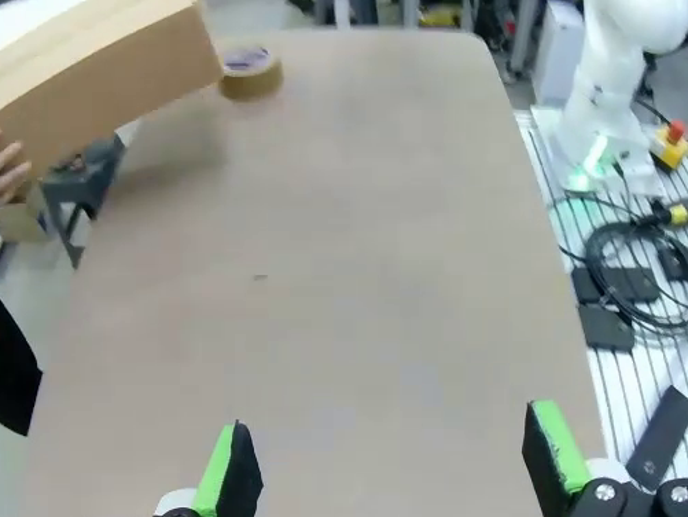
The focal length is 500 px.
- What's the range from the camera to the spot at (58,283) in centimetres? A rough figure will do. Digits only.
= 166
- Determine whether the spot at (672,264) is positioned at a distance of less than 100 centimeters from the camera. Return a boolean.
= True
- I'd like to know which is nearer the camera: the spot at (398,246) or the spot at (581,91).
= spot at (398,246)
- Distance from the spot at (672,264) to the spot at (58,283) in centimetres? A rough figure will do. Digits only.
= 188
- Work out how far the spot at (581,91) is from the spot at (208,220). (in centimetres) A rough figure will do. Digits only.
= 65
